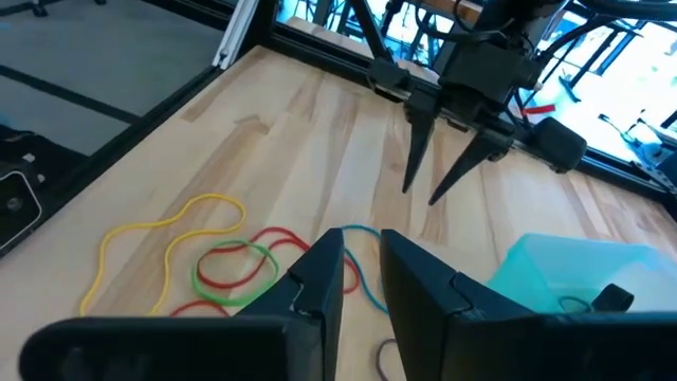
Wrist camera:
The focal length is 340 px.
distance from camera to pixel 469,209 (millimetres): 403
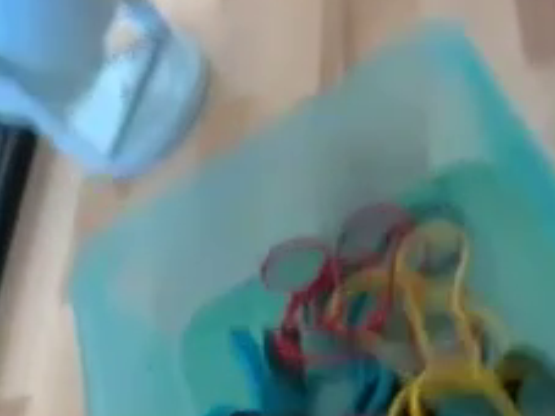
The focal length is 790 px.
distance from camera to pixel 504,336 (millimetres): 299
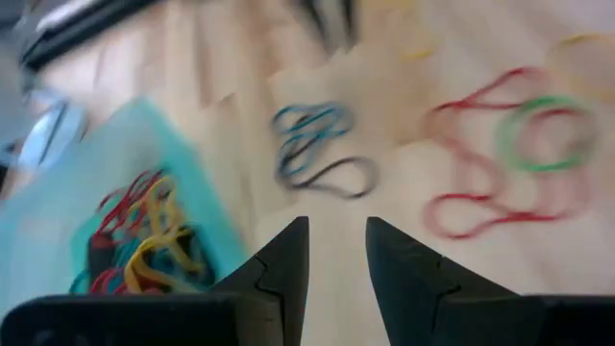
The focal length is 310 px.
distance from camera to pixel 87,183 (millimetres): 359
